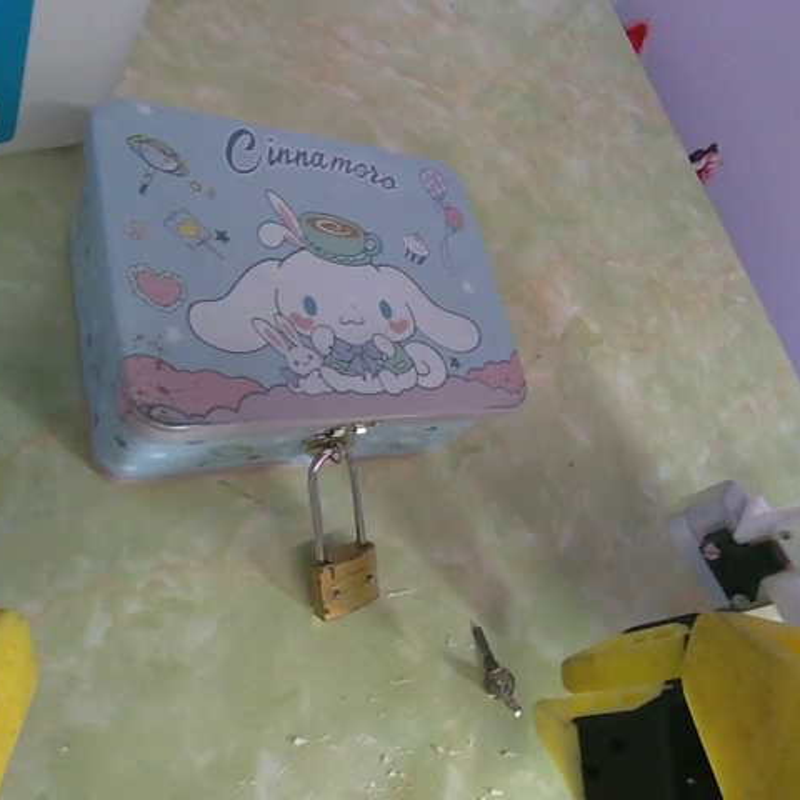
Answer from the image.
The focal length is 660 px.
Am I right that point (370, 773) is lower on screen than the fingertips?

yes

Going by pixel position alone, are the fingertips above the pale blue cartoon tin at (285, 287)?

no

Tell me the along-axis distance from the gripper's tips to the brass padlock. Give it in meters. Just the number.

0.135

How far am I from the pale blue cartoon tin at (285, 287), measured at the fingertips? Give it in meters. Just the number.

0.168

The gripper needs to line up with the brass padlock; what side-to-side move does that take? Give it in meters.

left 0.006

